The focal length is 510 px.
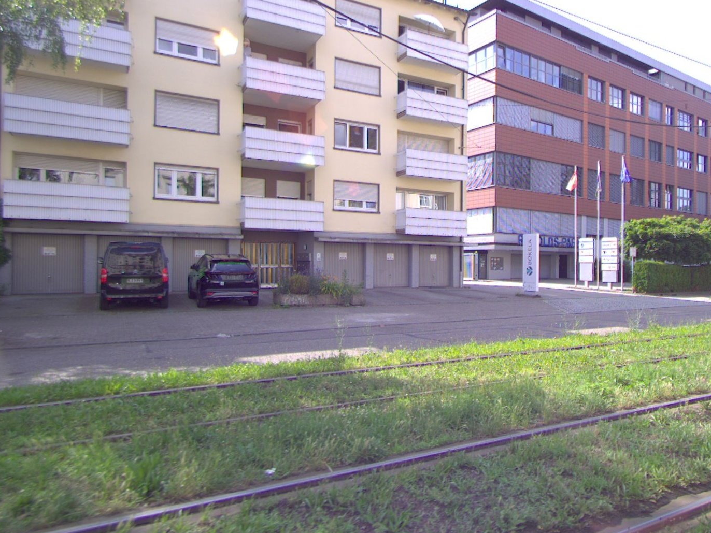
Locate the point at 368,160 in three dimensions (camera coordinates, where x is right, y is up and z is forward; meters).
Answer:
(0.65, 5.01, 25.07)

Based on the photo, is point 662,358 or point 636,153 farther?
point 636,153

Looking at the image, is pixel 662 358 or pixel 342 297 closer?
pixel 662 358

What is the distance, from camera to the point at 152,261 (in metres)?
15.9

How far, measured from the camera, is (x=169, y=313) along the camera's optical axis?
14744mm

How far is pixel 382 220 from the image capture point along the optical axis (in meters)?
25.4

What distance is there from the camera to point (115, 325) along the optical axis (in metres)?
13.0

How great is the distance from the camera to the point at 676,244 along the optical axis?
25.8m

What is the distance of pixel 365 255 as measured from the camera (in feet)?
82.4

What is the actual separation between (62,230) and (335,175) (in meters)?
11.2

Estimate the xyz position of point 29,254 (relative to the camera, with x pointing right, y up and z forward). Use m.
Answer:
(-11.78, 0.43, 19.86)

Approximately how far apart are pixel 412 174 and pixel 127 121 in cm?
1296

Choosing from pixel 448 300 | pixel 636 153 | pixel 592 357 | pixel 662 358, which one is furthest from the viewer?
pixel 636 153

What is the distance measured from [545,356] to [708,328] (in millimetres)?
5253

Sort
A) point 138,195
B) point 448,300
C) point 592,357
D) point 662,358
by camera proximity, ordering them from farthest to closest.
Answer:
point 138,195 > point 448,300 > point 592,357 > point 662,358

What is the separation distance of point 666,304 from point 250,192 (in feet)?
55.6

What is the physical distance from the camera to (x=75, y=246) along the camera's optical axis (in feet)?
67.1

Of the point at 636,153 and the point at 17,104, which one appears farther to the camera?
the point at 636,153

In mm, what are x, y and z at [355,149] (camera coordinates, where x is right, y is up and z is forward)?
(49, 5424, 24762)

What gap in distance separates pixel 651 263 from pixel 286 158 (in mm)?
19216

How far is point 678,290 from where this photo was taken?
25.0 meters

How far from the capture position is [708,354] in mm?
7343

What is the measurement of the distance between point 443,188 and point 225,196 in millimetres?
11614
